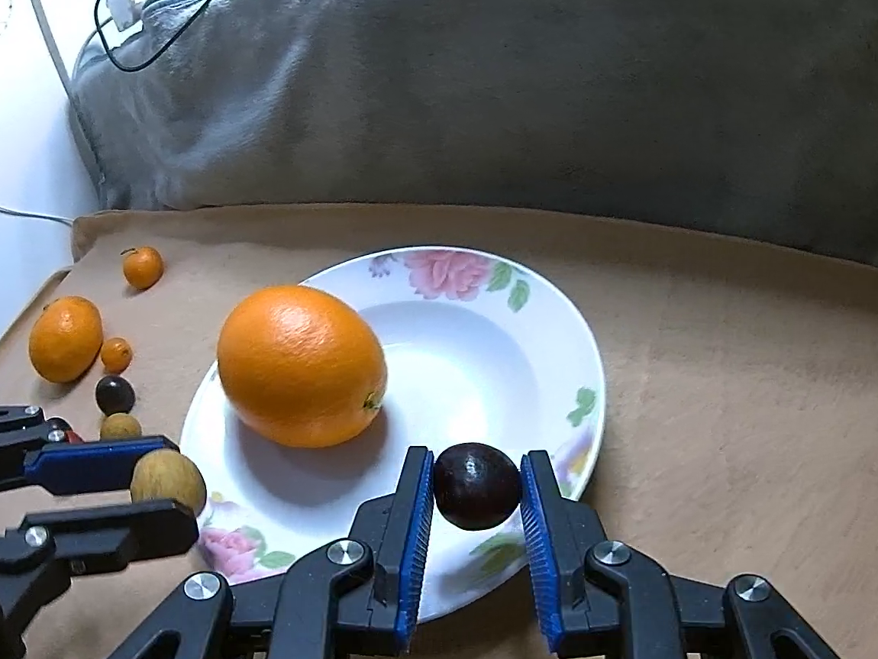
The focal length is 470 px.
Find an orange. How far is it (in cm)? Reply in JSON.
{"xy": [300, 363], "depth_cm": 15.7}
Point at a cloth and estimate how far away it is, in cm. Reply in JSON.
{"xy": [720, 70], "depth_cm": 16.2}
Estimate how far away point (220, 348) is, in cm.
17.4
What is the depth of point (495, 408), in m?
0.19
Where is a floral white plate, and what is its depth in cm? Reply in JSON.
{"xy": [491, 356], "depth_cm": 20.3}
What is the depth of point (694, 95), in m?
0.18
